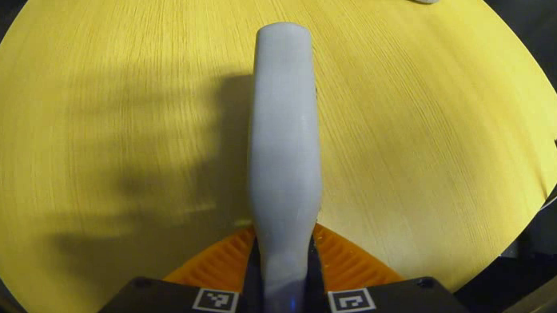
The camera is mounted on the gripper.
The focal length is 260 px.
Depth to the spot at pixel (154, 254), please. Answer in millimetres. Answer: The spot at pixel (154, 254) sits about 161 millimetres away.
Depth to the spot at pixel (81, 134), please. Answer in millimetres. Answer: The spot at pixel (81, 134) sits about 175 millimetres away.
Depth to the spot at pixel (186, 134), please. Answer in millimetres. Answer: The spot at pixel (186, 134) sits about 193 millimetres away.
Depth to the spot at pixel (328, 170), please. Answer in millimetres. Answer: The spot at pixel (328, 170) sits about 200 millimetres away.
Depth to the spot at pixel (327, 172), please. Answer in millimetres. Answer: The spot at pixel (327, 172) sits about 199 millimetres away.
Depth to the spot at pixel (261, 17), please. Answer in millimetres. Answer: The spot at pixel (261, 17) sits about 246 millimetres away.
